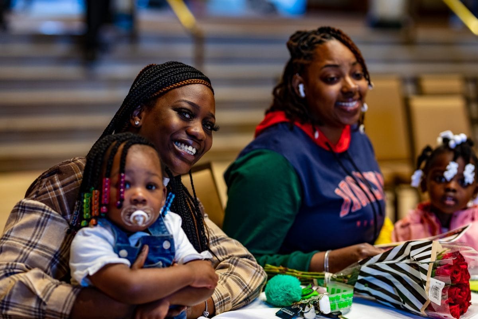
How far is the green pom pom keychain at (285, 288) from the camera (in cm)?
155.0
